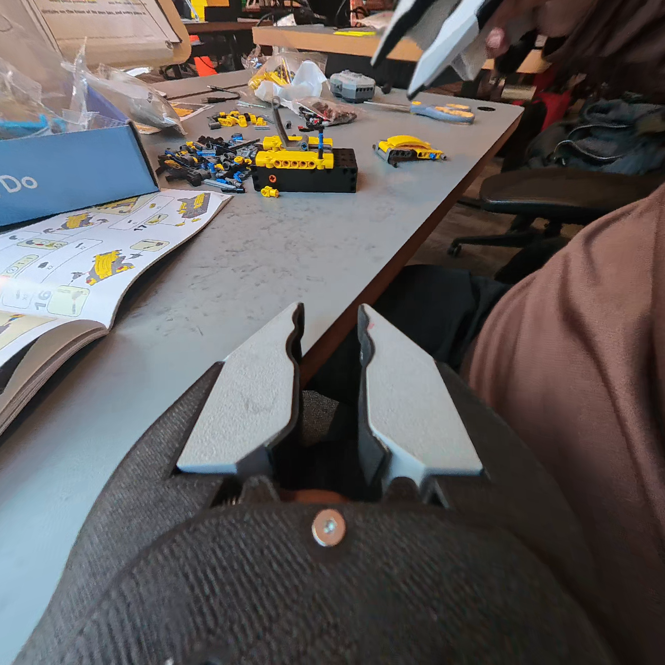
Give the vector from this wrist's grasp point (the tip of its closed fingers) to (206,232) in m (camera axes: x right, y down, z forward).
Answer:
(-0.105, -0.068, 0.082)

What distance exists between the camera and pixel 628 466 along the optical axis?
0.103 m

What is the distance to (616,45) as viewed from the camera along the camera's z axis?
0.843ft

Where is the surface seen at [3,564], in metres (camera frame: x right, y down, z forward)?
(-0.111, 0.078, 0.094)

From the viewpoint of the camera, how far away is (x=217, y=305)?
0.585 feet

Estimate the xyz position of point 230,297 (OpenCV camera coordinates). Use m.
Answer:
(-0.067, -0.023, 0.184)

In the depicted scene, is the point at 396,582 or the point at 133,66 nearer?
the point at 396,582

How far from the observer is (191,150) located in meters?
0.342

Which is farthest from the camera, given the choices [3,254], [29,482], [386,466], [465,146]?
[465,146]

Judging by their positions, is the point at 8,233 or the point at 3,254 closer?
the point at 3,254

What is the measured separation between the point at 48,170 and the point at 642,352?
38.9 centimetres

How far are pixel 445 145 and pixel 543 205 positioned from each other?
0.190m

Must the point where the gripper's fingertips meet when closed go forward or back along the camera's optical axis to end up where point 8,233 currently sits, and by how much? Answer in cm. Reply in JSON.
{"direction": "forward", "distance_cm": 5.6}

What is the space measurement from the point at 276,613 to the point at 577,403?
14.4 centimetres

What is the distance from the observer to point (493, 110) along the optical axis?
1.802 feet

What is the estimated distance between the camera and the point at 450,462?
6.4 centimetres

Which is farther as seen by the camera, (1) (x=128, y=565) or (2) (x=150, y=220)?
(2) (x=150, y=220)

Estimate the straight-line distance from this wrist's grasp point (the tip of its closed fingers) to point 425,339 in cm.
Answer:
15.6

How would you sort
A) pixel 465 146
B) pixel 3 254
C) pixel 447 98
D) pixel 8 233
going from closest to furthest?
pixel 3 254, pixel 8 233, pixel 465 146, pixel 447 98

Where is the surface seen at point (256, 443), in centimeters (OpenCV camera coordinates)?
(-1.9, 2.7, 6.8)

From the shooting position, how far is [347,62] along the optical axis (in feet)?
2.333

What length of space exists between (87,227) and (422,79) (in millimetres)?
310

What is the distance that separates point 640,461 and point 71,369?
25.1 centimetres

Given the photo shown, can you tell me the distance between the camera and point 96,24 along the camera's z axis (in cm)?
42.3

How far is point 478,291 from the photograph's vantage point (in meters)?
0.299

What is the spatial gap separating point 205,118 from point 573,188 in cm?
53.5

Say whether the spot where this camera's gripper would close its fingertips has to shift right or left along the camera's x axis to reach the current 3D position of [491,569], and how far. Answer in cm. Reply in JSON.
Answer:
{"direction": "right", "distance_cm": 2.6}
